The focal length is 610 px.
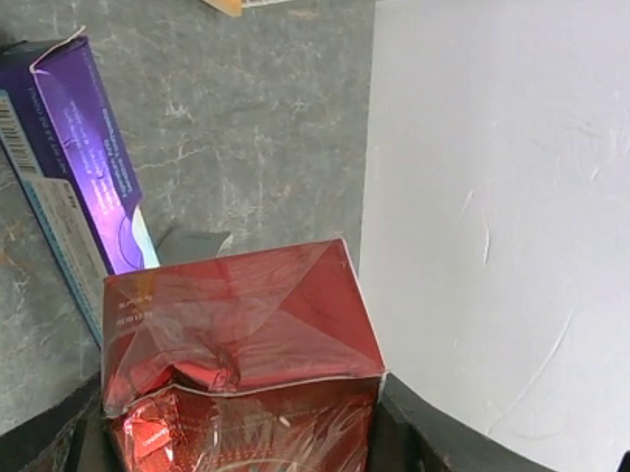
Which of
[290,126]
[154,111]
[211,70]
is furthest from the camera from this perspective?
[290,126]

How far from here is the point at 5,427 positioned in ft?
0.95

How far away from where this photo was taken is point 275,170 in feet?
1.93

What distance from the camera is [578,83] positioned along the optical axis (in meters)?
0.82

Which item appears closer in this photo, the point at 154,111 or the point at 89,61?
the point at 89,61

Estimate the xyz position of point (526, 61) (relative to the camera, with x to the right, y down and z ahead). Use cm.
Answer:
(27.4, -22.6, 84.6)

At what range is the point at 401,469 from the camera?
9.3 centimetres

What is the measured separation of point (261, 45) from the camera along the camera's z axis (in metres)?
0.55

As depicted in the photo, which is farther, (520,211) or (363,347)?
(520,211)

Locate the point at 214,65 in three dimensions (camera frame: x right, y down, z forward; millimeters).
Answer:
(-78, -131, 477)

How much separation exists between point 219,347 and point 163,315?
0.044ft

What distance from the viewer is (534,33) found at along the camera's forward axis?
2.771 feet

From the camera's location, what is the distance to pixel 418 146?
0.88 metres

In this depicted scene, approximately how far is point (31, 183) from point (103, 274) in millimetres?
56

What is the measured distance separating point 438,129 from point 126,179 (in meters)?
0.64

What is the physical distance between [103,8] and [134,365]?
12.06 inches

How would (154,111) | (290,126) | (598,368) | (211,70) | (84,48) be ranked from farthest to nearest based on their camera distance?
(598,368), (290,126), (211,70), (154,111), (84,48)

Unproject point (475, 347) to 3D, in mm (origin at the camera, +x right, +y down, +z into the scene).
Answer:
(218, 153, 847)

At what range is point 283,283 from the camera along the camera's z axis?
0.12 metres

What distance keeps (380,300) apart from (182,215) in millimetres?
497

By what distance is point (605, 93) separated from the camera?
2.671 ft

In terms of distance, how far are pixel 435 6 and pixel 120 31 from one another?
0.62 m

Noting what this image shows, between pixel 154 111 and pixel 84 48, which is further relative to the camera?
pixel 154 111
